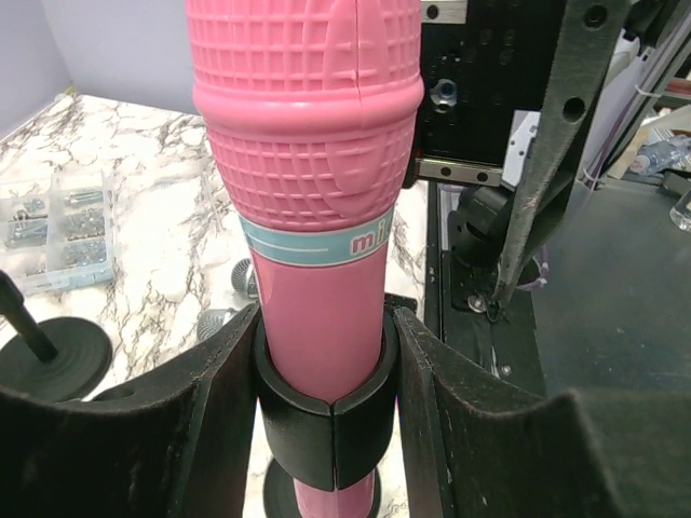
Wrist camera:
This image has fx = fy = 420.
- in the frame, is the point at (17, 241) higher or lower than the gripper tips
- The point at (17, 241) is higher in the frame.
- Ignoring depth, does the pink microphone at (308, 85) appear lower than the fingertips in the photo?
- No.
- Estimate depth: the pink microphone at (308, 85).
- 67 millimetres from the camera.
